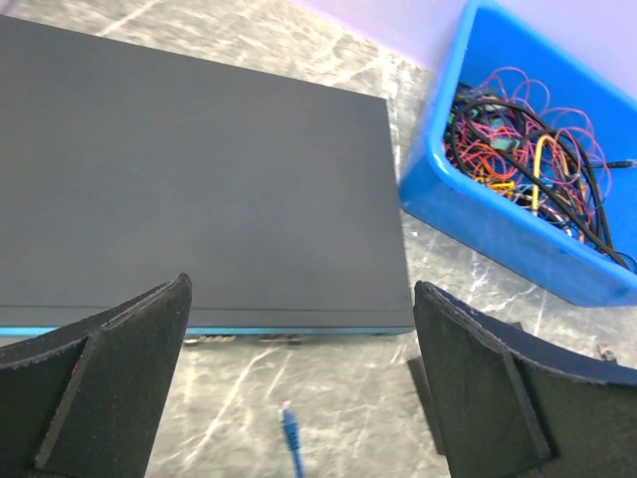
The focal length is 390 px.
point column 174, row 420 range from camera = 34 cm.
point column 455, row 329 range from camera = 10 cm.
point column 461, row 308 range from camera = 11 cm.
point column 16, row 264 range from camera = 30 cm.
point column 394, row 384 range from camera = 42 cm.
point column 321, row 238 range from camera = 40 cm.
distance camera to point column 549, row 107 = 58 cm.
